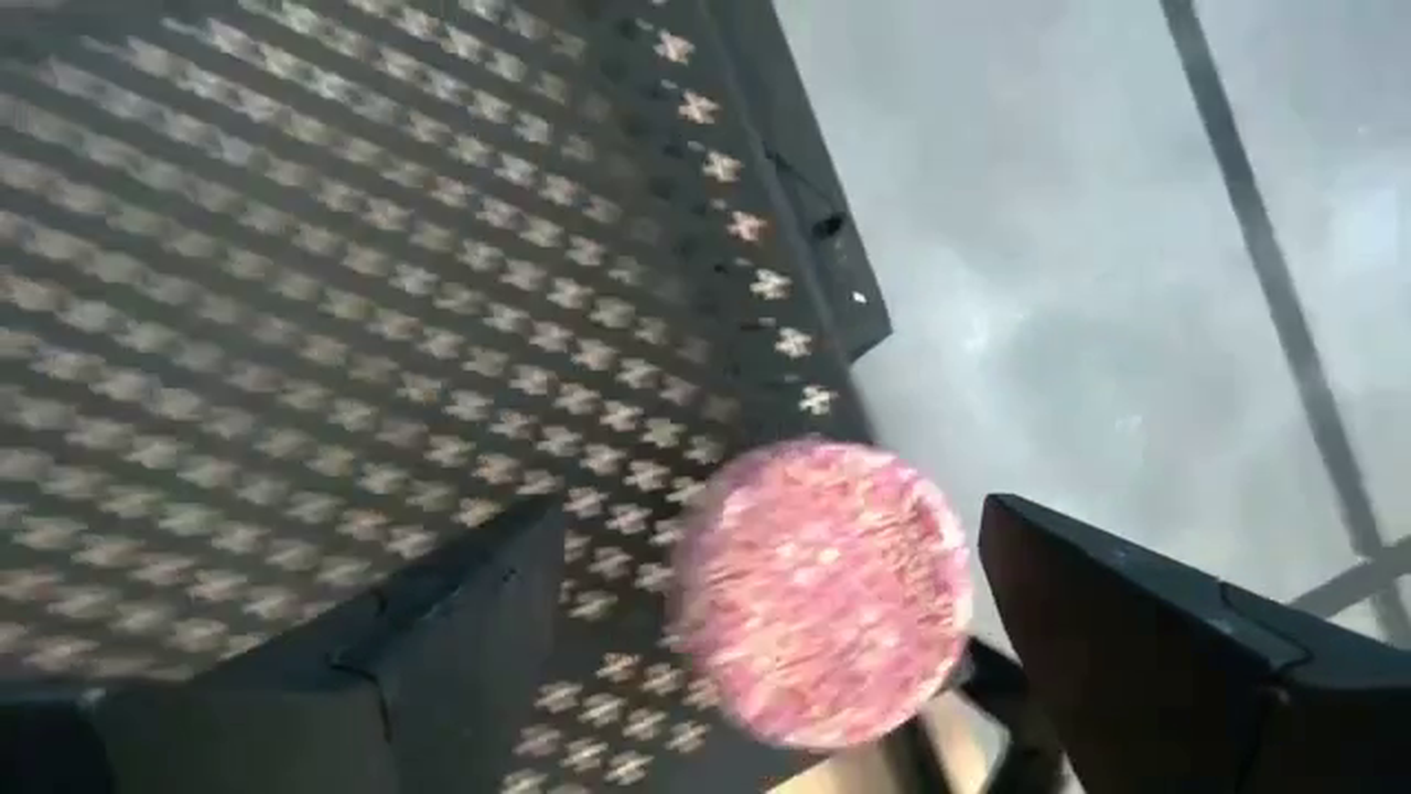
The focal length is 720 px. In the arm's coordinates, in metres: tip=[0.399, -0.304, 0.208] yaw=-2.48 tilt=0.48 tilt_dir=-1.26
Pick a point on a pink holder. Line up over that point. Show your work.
Pink holder: at (821, 589)
Where the gripper would land: (741, 507)
Offset right in the picture ~ 0.016 m
Offset up in the picture ~ -0.016 m
Picture right, in the arm's axes = (cos(yaw), sin(yaw)) = (cos(-2.48), sin(-2.48)) = (-0.789, -0.614)
Picture up, in the arm's axes = (-sin(yaw), cos(yaw)) = (0.614, -0.789)
Move = offset right * picture right + offset up * picture up = 0.016 * (-0.789, -0.614) + (-0.016) * (0.614, -0.789) = (-0.022, 0.003) m
New position = tip + move = (0.399, -0.304) + (-0.022, 0.003) = (0.377, -0.301) m
Length of the move = sqrt((-0.022)**2 + 0.003**2) = 0.022 m
Lined up to begin with (within 0.02 m)? 0.022 >= 0.02, so no
